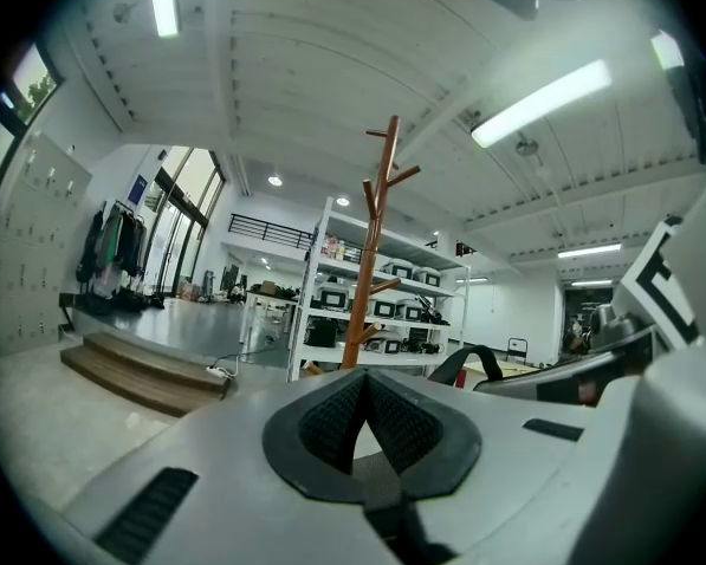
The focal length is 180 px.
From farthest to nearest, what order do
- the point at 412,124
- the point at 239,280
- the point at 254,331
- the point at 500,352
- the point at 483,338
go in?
the point at 239,280 > the point at 483,338 > the point at 500,352 > the point at 254,331 > the point at 412,124

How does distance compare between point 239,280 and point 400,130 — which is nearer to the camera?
point 400,130

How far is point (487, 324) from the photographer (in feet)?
15.495

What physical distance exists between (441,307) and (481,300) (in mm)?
3968

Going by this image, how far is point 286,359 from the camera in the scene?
2.047 m

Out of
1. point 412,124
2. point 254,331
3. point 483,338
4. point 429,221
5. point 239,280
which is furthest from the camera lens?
point 239,280

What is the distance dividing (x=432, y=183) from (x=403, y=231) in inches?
185.36

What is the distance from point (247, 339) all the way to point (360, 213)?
5.846 m

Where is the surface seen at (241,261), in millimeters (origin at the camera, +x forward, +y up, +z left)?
(7319, 927, 4987)

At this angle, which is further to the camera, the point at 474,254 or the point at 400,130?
the point at 474,254

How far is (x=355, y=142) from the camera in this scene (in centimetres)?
173.7

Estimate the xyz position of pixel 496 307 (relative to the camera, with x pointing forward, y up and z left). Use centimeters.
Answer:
(458.4, -79.6, -443.7)

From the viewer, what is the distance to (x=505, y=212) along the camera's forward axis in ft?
6.927

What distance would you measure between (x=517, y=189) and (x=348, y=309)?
2639 mm

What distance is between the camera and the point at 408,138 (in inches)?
57.89

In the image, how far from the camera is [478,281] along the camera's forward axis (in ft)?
17.306

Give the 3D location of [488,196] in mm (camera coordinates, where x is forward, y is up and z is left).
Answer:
(1997, 1229, -1914)

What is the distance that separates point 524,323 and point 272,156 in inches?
262.78

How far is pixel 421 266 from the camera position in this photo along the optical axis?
2.509 metres

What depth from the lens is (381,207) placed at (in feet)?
1.295

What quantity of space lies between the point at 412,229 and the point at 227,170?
23.508 ft

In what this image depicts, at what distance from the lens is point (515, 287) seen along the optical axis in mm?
4148
